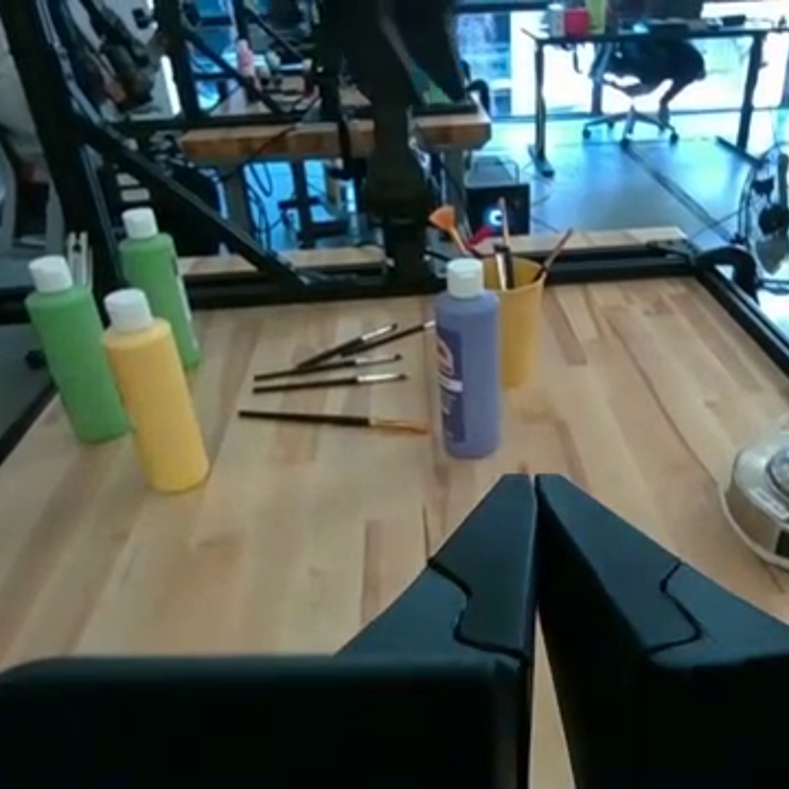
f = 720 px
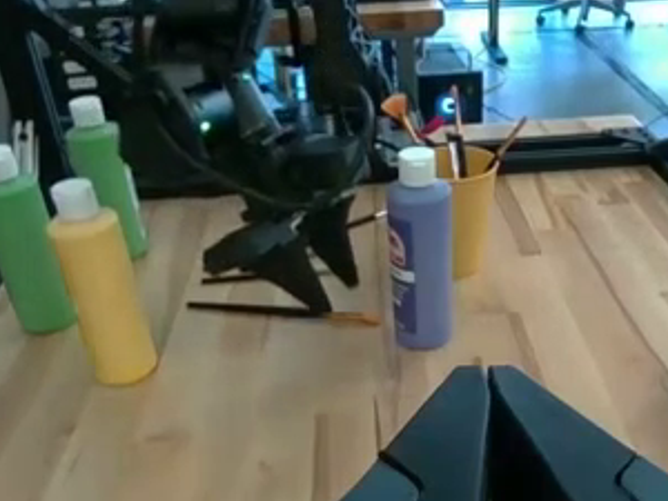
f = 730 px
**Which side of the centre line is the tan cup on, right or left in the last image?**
Right

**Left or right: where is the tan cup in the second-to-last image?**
Right

